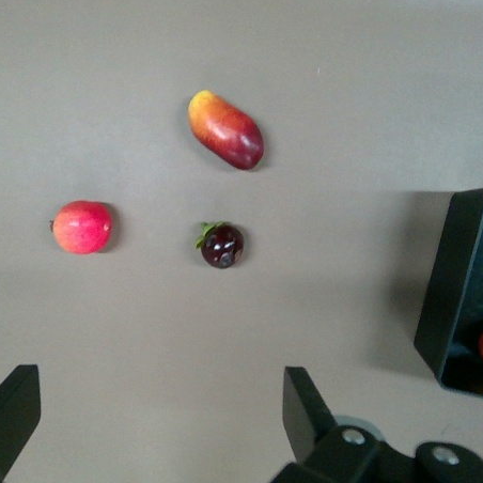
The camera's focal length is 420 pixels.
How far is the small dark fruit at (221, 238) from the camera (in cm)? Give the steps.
True size ≈ 6.0 cm
Edge pixels: (213, 265), (227, 222)
Size in the image = √((227 − 213)² + (265 − 222)²) = 45 px
Depth = focal length × true size ÷ size in the image = 420 × 6.0 ÷ 45 = 56.0 cm
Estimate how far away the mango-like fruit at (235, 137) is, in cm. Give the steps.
True size ≈ 11.6 cm
Edge pixels: (189, 105), (262, 156)
Size in the image = √((262 − 189)² + (156 − 105)²) = 89 px
Depth = focal length × true size ÷ size in the image = 420 × 11.6 ÷ 89 = 54.7 cm
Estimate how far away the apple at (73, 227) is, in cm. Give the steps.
True size ≈ 8.1 cm
Edge pixels: (51, 227), (111, 227)
Size in the image = 111 − 51 = 60 px
Depth = focal length × true size ÷ size in the image = 420 × 8.1 ÷ 60 = 56.7 cm
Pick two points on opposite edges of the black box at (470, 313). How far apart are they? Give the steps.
True size ≈ 23.7 cm
Edge pixels: (470, 190), (470, 392)
Size in the image = 392 − 190 = 202 px
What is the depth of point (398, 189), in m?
0.553
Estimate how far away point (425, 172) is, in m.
0.545
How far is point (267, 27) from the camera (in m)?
0.555
